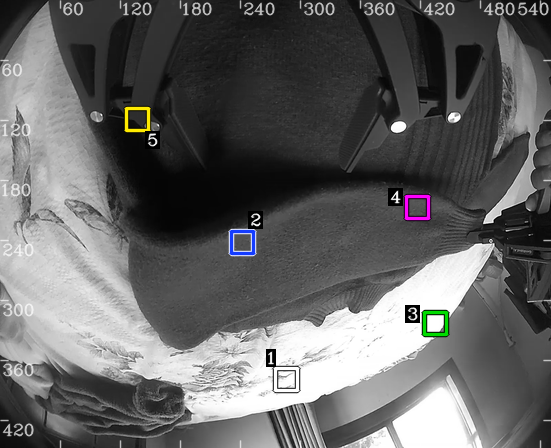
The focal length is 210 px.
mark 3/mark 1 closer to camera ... mark 1
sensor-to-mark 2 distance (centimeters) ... 13
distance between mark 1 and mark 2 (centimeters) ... 56
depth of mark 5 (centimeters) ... 6
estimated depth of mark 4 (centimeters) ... 18
